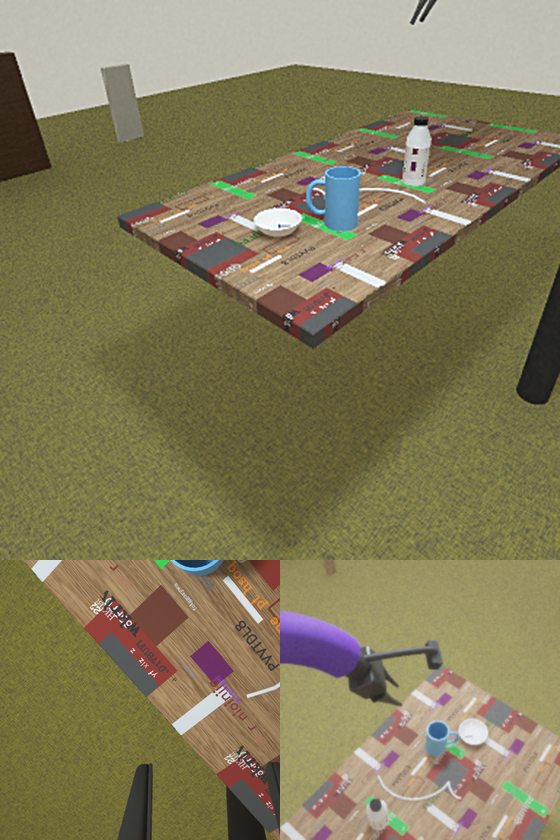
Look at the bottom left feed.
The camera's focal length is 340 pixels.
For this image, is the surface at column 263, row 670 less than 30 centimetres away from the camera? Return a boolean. False
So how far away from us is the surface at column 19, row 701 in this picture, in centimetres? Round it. 132
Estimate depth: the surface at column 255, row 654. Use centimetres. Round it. 44
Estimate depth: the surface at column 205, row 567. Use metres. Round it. 0.32
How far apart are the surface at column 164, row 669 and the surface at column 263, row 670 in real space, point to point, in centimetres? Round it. 13
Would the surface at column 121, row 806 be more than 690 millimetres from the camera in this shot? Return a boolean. True
